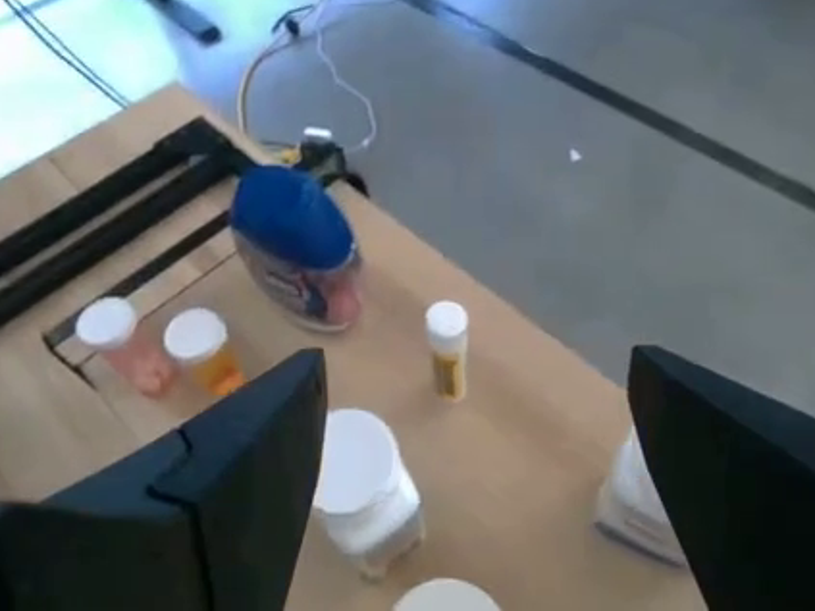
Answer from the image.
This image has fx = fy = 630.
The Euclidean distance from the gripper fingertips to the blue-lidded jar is 20 centimetres.
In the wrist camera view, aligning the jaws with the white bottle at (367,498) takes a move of 3 centimetres to the left and 10 centimetres down.
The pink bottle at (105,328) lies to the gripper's left.
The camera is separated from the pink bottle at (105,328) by 29 centimetres.
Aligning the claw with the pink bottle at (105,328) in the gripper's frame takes 16 centimetres to the left and 8 centimetres down.
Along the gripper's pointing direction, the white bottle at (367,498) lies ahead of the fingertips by 8 centimetres.
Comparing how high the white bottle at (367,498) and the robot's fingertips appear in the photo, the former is lower.
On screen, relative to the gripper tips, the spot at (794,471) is lower.
